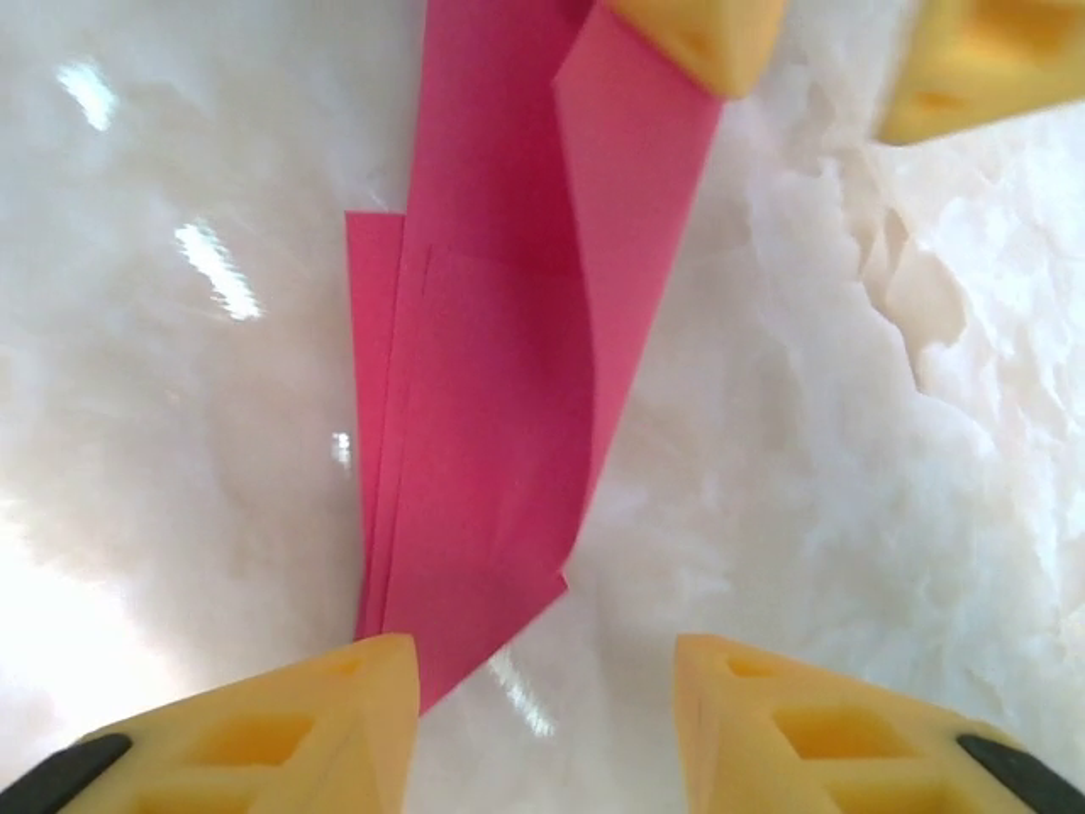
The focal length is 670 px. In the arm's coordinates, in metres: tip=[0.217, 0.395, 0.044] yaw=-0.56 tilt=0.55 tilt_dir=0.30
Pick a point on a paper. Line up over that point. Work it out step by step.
Paper: at (506, 297)
Spot straight below the gripper: (473, 591)
Offset right in the image ≈ 0.006 m
Offset up in the image ≈ 0.056 m
Image right, in the arm's axes = (cos(yaw), sin(yaw)) = (cos(-0.56), sin(-0.56)) = (0.847, -0.531)
Image up, in the arm's axes = (-sin(yaw), cos(yaw)) = (0.531, 0.847)
Move = offset right × image right + offset up × image up = 0.006 × (0.847, -0.531) + 0.056 × (0.531, 0.847) = (0.035, 0.044) m
New position = tip + move = (0.217, 0.395) + (0.035, 0.044) = (0.252, 0.439) m
Length of the move = √(0.035² + 0.044²) = 0.056 m
Already lined up (within 0.02 m)? 0.056 ≥ 0.02, so no
